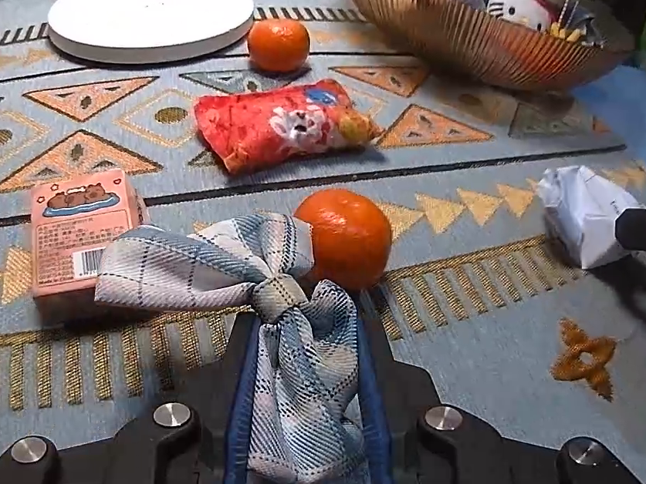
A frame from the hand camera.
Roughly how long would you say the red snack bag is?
Roughly 7.7 centimeters.

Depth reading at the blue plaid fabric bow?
I'd estimate 12.1 centimeters.

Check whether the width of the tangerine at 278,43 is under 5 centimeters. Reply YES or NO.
YES.

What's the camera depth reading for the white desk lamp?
About 30.5 centimeters.

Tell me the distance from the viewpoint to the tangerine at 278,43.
Roughly 28.0 centimeters.

